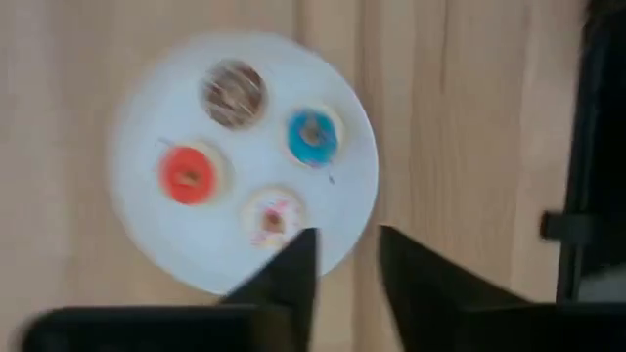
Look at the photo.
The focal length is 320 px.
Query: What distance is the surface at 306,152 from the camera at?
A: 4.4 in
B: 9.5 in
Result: B
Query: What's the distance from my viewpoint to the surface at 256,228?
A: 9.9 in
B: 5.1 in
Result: A
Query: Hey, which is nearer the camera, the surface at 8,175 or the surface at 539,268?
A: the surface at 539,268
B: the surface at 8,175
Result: B
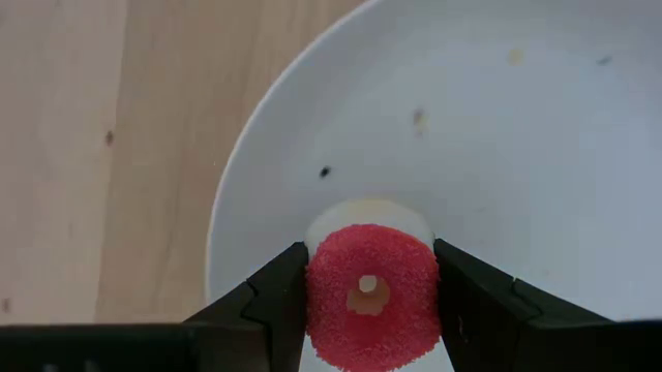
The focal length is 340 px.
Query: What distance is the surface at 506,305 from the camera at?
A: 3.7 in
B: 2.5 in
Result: B
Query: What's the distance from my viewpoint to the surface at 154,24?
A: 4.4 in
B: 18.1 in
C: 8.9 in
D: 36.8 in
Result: A
